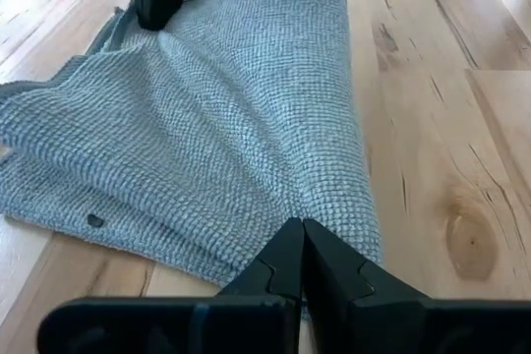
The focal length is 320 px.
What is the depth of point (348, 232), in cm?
9.6
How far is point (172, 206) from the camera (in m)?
0.11
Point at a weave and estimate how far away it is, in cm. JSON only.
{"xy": [227, 128], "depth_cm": 12.9}
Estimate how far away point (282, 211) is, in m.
0.11
